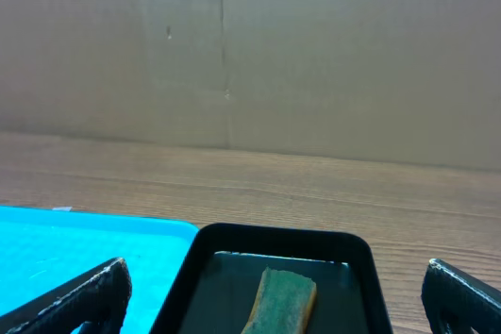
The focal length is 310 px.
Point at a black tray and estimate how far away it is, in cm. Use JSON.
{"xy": [207, 307], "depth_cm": 29.3}
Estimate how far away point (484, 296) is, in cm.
6.8
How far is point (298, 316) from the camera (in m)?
0.26
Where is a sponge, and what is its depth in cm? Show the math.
Location: (287, 292)
Edges: (256, 299), (308, 316)
Size in the image = sqrt((308 - 256)^2 + (316 - 299)^2) = 55 px
Real size: about 4.9 cm
Distance = focal length * real size / size in the image = 310 * 4.9 / 55 = 27.6 cm
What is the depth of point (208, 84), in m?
0.61
